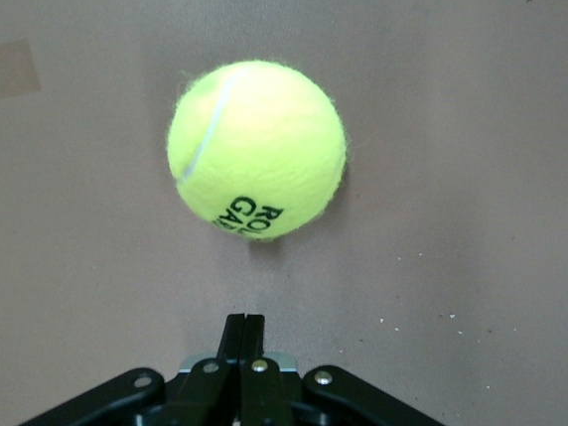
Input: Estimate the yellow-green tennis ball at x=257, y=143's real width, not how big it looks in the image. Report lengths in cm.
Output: about 6.3 cm
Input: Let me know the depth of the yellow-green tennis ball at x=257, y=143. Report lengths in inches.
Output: about 4.8 in
